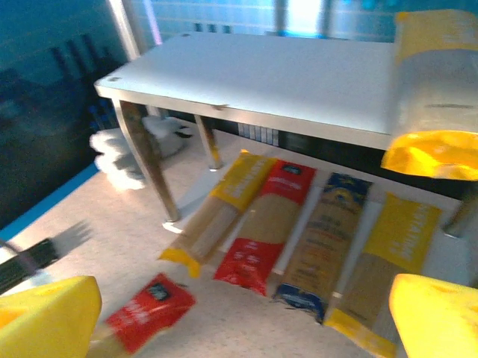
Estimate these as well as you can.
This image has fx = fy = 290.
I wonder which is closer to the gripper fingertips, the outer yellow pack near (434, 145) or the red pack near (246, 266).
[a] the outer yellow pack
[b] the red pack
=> a
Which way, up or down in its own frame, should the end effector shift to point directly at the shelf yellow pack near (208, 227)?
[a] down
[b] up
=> a
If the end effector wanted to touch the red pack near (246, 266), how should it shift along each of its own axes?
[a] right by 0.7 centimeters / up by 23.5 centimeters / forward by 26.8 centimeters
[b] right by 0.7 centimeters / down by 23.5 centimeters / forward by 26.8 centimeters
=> b
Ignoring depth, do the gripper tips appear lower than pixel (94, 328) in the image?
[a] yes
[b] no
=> b
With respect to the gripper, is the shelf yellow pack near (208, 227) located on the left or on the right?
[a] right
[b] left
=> b
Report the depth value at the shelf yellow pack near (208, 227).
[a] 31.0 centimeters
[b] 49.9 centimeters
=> b
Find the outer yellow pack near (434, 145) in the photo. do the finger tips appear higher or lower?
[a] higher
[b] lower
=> b
